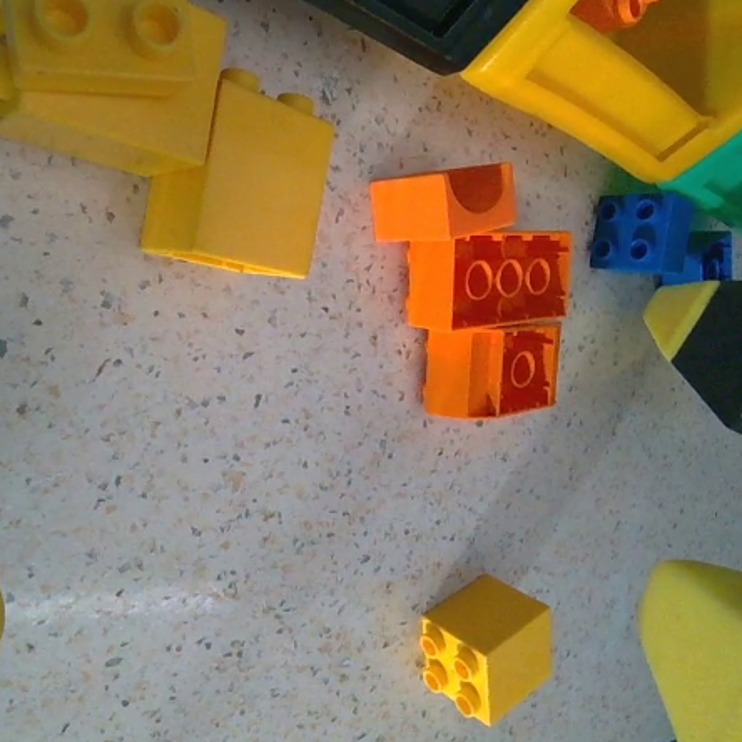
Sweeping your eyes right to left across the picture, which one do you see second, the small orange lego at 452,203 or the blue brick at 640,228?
The small orange lego
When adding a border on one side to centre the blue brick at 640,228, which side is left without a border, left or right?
Left
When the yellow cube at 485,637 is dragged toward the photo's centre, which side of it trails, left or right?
Right
